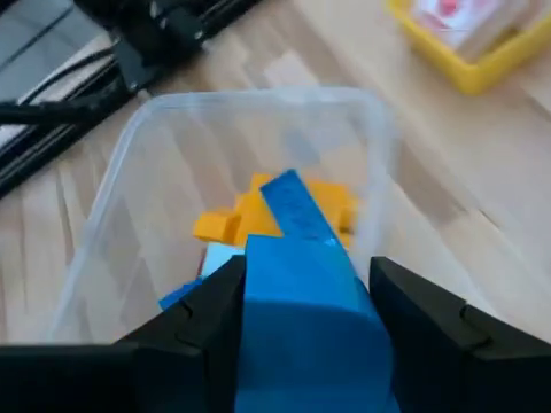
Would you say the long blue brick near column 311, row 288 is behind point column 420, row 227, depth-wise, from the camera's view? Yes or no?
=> no
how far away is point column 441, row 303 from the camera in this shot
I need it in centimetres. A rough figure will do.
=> about 7 centimetres
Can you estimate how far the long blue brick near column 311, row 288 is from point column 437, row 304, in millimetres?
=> about 27 millimetres
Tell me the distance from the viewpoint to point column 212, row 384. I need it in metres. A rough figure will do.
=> about 0.07 metres
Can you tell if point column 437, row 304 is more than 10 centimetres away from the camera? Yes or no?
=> no
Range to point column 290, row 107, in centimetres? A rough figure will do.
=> about 22 centimetres
